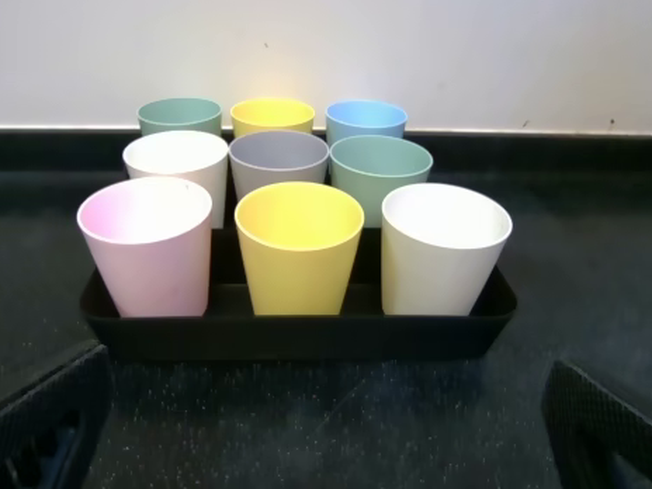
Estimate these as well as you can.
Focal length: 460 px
Vertical direction in the photo, the black tray at 226,335 to the pink cup at 142,219: up.
Since the white cup at 446,224 won't move, the pink cup at 142,219 must go to the right in the image to meet it.
The horizontal direction the black tray at 226,335 must move in the image to reach the white cup at 446,224 is right.
direction to move the white cup at 446,224 to reach the yellow cup at 300,217, left or right: left
